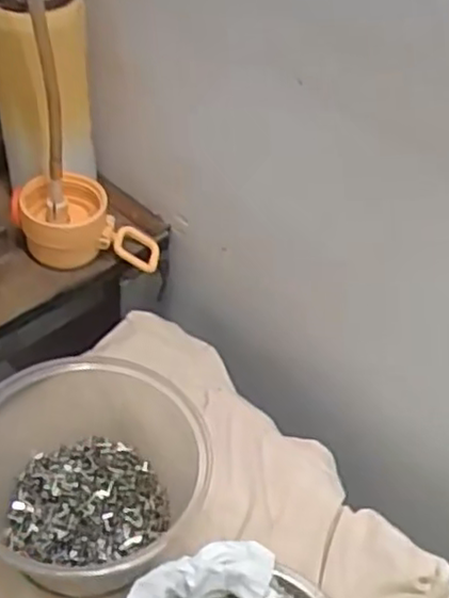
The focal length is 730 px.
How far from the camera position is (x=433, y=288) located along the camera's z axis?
0.454 meters

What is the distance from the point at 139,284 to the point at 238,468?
0.608 ft

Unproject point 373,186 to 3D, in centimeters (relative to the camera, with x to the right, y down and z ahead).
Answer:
(8.9, -6.7, 45.1)

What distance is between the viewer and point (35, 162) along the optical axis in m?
0.555

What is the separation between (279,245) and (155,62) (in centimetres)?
16.8

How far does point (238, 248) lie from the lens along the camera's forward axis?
569 millimetres

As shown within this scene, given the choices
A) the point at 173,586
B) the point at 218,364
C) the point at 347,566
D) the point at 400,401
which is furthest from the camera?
the point at 218,364

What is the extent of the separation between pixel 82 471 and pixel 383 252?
0.772ft

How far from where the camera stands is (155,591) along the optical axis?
1.312 ft

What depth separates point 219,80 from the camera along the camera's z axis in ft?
1.707

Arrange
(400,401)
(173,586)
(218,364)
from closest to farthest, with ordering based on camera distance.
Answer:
(173,586) → (400,401) → (218,364)

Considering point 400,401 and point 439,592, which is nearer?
point 439,592

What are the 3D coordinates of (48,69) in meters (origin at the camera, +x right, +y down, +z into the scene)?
(-0.114, -0.148, 0.478)

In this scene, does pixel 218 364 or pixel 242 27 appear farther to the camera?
pixel 218 364

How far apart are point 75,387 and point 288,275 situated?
6.83 inches

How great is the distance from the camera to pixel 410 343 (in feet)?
1.590

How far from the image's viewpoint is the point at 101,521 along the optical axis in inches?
17.15

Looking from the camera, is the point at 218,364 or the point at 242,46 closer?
the point at 242,46

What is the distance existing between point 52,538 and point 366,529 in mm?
202

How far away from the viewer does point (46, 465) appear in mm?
460

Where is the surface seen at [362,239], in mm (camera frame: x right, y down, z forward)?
(87, -37, 474)

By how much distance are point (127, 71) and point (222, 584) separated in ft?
1.301

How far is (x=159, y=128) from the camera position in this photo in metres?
0.601
